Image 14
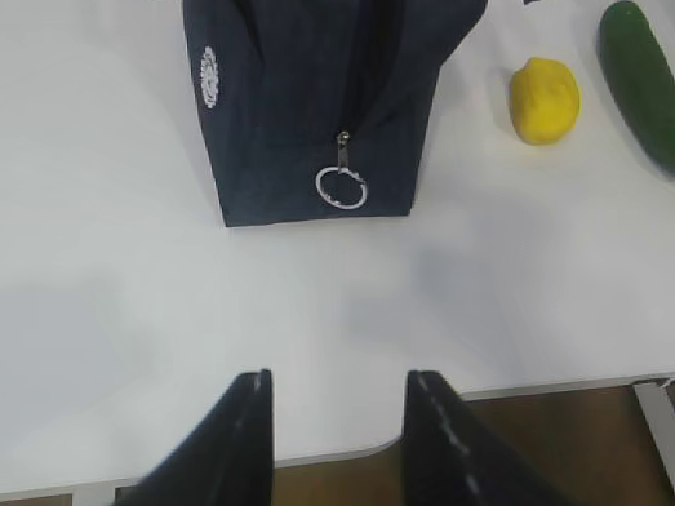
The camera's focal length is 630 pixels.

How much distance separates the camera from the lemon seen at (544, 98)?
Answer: 45.0 cm.
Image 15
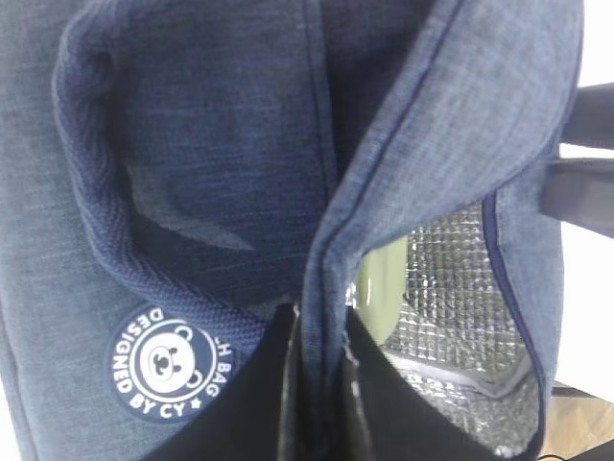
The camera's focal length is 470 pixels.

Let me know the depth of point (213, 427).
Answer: 6.8 cm.
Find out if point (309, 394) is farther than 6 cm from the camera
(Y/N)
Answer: Y.
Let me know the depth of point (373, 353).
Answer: 9.1 cm.
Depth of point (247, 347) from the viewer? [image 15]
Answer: 13.4 cm.
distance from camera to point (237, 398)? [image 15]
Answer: 7.6 cm.
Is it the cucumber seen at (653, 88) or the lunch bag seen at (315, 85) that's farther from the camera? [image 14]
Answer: The cucumber.
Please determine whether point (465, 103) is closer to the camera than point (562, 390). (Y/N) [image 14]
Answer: N.
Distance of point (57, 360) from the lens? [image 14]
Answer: 34.9 cm.
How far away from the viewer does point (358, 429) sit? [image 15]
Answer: 6.9 cm.
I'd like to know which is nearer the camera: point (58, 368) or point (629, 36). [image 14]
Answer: Point (58, 368).
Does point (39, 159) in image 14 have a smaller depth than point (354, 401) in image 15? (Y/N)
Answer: N.
